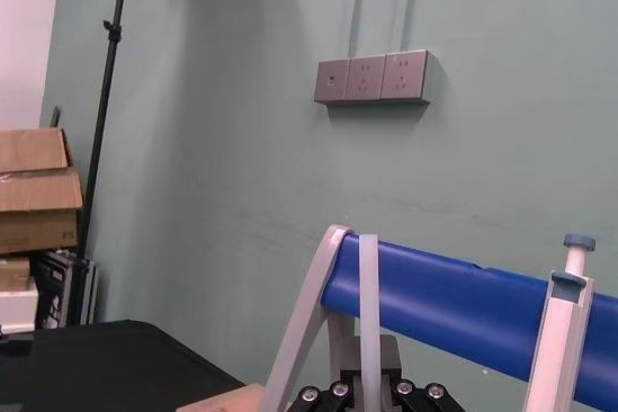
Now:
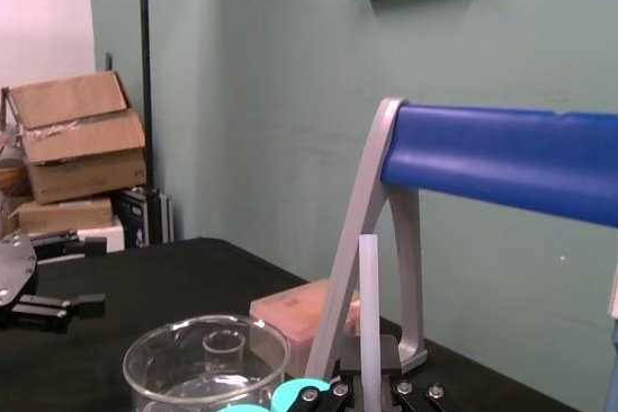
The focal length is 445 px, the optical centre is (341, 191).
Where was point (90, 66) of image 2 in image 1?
[34, 118]
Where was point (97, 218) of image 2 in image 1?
[9, 281]
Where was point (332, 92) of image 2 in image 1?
[282, 185]
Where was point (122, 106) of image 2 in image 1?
[62, 164]
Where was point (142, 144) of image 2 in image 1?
[77, 206]
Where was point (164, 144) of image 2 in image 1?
[102, 209]
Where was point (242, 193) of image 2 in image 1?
[177, 269]
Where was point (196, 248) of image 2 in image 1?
[122, 333]
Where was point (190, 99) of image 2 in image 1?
[137, 168]
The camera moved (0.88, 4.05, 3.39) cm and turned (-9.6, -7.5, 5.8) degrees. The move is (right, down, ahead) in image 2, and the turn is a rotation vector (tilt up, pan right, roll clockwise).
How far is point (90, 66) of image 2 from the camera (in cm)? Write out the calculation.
Same point in image 1: (34, 118)
Lens distortion: small
Without the rotation = (34, 118) rotated by (9.6, 7.5, -5.8) degrees = (95, 75)
Shift in y = 75 − 66 = 9 px, too small to triangulate
Estimated depth ≈ 245.4 cm
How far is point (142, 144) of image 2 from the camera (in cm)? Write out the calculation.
Same point in image 1: (77, 206)
Lens distortion: small
Without the rotation = (77, 206) rotated by (9.6, 7.5, -5.8) degrees = (149, 155)
Shift in y = 155 − 144 = 11 px
Pixels from centre = 155 − 191 = -36 px
Depth = (focal length × move down − pixels from centre × move ahead) / shift = (445 × 4.05 − (-36) × 3.39) / 11 = (1802.25 − (-122.04)) / 11 = 1924.29 / 11 = 174.9 cm
